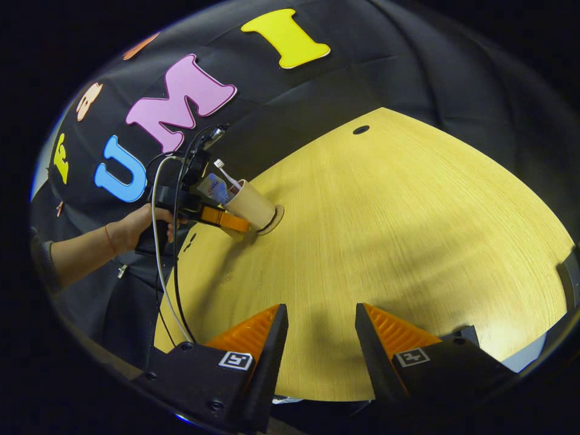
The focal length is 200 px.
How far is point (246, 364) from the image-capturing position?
2.50 inches

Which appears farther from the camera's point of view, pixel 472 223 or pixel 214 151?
pixel 214 151

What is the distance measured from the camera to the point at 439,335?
0.098m

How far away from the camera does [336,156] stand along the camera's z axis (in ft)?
1.480

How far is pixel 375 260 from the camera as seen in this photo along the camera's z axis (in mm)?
204

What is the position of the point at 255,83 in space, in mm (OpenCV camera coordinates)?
(-122, -463, 451)

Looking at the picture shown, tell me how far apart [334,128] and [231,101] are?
0.369 meters

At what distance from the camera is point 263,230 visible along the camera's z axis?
16.42 inches

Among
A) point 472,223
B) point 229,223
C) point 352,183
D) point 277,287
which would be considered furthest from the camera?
point 229,223

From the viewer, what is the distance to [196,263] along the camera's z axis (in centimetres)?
59.9

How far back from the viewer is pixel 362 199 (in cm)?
28.8

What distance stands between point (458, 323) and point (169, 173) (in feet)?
2.945

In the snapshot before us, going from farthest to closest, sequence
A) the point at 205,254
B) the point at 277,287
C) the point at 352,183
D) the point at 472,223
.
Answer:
the point at 205,254 → the point at 352,183 → the point at 277,287 → the point at 472,223

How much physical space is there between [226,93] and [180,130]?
0.211 meters

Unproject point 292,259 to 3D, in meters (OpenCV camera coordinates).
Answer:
(0.004, 0.075, 0.301)

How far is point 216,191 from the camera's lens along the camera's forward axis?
0.362m

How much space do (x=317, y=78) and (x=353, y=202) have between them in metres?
0.490

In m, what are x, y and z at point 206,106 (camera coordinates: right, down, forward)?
(-0.281, -0.403, 0.482)

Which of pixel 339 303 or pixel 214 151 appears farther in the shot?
pixel 214 151

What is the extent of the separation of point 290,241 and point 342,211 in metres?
0.109

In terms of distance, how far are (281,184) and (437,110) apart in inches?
23.90

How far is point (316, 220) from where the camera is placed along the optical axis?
330 mm

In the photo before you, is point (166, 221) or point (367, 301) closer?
point (367, 301)
